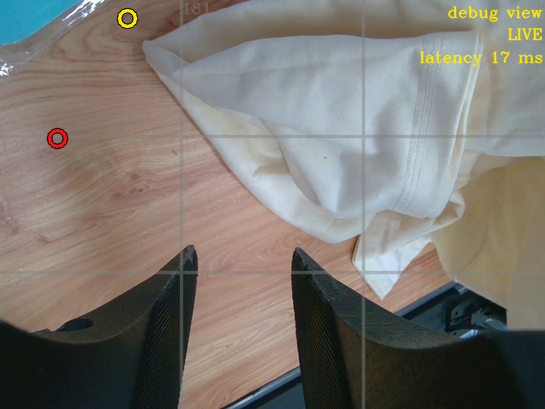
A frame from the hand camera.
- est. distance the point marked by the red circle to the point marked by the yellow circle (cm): 9
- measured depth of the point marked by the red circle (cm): 23
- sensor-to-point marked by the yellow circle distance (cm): 23
